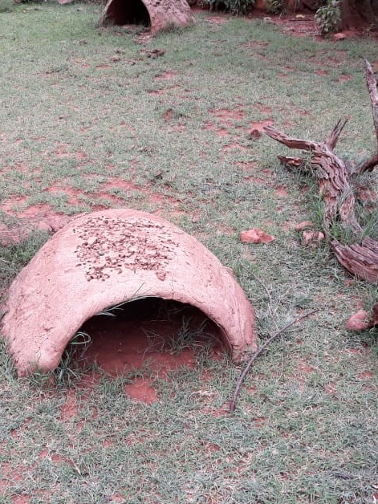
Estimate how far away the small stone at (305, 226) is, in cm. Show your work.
Opposite edges: (294, 228), (313, 223)
Real size ≈ 13.9 cm
Size in the image = √((313 - 294)² + (228 - 223)²) = 20 px
Focal length ≈ 560 px
Distance from the camera = focal length × real size / size in the image = 560 × 13.9 / 20 = 389.2 cm
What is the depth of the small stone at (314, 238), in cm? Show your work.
Opposite edges: (301, 237), (324, 237)
Real size ≈ 15.1 cm
Size in the image = 324 - 301 = 23 px
Distance from the camera = focal length × real size / size in the image = 560 × 15.1 / 23 = 367.7 cm
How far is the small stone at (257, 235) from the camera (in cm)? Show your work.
Opposite edges: (239, 237), (274, 237)
Real size ≈ 22.9 cm
Size in the image = 274 - 239 = 35 px
Distance from the camera = focal length × real size / size in the image = 560 × 22.9 / 35 = 366.4 cm
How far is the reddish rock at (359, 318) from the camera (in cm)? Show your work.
Opposite edges: (346, 321), (369, 321)
Real size ≈ 12.3 cm
Size in the image = 369 - 346 = 23 px
Distance from the camera = focal length × real size / size in the image = 560 × 12.3 / 23 = 299.5 cm
